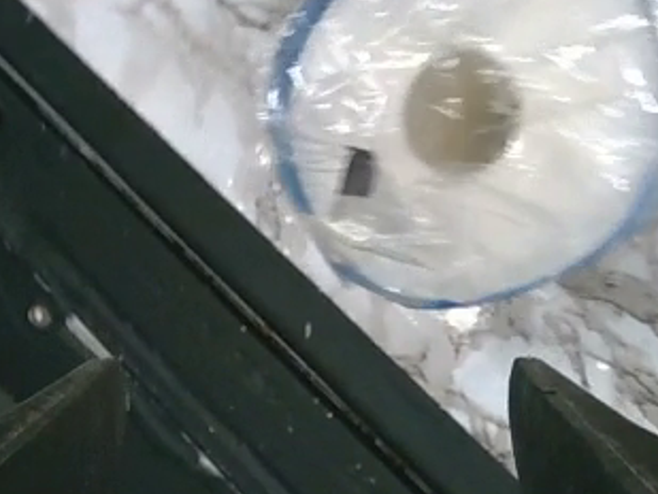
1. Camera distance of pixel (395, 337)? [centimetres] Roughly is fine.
The camera is 36 cm from pixel (395, 337).
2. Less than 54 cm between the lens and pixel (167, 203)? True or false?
True
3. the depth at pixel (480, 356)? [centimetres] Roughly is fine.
Maybe 34 cm.
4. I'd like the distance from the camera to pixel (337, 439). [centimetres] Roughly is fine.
Looks like 37 cm.
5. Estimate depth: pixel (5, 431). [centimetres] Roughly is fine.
Looks like 11 cm.
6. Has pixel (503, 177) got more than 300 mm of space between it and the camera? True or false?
False
